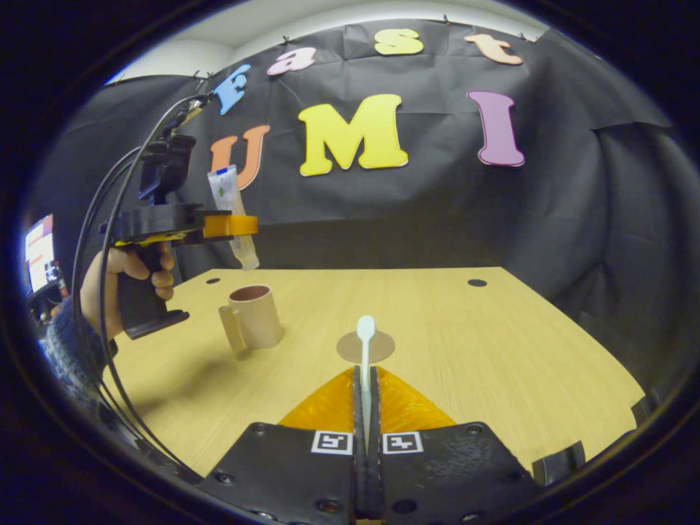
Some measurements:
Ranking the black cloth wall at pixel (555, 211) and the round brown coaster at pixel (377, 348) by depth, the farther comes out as the black cloth wall.
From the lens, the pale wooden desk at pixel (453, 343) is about 12.9 inches away.
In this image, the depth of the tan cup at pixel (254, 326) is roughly 13.7 inches.
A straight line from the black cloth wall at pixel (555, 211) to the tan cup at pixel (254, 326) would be 32.4 inches long.
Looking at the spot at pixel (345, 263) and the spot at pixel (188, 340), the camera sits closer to the spot at pixel (188, 340).
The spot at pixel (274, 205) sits 29.5 inches from the camera.
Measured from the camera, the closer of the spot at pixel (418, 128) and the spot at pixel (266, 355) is the spot at pixel (266, 355).
